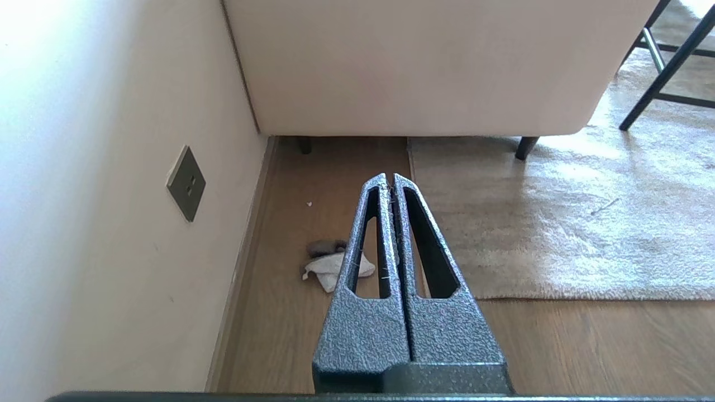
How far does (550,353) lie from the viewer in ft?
2.457

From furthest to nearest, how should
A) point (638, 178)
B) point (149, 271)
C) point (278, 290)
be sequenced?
point (638, 178) → point (278, 290) → point (149, 271)

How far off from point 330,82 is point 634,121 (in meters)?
1.004

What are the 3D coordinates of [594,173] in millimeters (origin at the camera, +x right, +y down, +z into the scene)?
(694, -102, 1056)

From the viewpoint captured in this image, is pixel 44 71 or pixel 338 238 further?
pixel 338 238

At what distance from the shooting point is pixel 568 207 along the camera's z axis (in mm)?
976

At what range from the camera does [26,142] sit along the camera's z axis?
0.286 meters

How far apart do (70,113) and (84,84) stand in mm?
37

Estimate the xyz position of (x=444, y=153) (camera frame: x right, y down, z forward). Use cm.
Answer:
(26.7, -16.4, 110.3)

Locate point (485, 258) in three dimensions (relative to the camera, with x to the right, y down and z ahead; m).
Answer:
(0.310, 0.122, 0.877)

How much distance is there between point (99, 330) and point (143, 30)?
348 mm

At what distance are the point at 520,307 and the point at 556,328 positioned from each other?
3.16 inches

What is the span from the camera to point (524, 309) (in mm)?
807

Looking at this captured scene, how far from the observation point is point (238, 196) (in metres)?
0.799

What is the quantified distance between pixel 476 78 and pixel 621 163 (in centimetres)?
61.0

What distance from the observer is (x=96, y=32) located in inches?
14.22

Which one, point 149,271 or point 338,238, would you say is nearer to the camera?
point 149,271

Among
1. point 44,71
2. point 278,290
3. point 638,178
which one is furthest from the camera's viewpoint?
point 638,178

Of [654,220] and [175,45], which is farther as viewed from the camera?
[654,220]

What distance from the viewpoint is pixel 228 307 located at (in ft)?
2.402

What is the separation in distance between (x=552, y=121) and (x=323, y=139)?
25.42 inches

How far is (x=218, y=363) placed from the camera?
67.2cm

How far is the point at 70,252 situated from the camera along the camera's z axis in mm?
328
